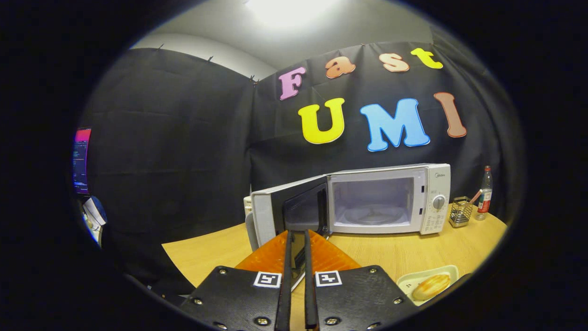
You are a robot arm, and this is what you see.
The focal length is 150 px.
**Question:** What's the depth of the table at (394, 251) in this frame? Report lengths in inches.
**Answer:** 10.4

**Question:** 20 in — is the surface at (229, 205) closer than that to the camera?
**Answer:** nope

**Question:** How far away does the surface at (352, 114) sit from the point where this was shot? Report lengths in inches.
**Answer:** 29.6

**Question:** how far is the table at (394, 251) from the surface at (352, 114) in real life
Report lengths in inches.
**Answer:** 29.5

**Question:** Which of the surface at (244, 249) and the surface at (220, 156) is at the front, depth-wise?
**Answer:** surface at (244, 249)

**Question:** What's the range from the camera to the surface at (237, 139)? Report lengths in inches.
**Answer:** 40.2

